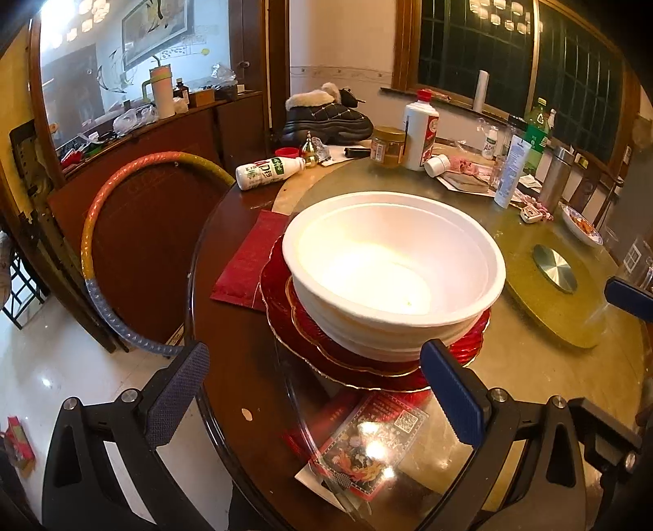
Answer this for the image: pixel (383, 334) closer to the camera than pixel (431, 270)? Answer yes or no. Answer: Yes.
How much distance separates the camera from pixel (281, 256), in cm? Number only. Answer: 23.0
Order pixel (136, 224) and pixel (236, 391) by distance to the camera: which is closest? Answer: pixel (236, 391)
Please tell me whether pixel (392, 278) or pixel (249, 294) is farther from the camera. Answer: pixel (249, 294)
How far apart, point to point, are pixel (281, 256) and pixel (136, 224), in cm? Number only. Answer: 92.7
